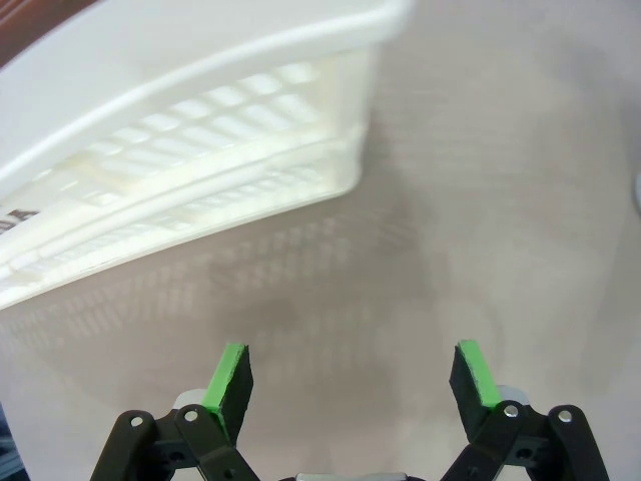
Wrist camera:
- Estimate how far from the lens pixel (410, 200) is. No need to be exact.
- about 0.23m
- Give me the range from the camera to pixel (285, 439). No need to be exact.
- about 0.22m
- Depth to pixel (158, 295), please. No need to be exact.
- about 0.24m
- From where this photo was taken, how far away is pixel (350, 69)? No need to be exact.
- about 0.10m
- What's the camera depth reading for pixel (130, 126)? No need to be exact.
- about 0.09m
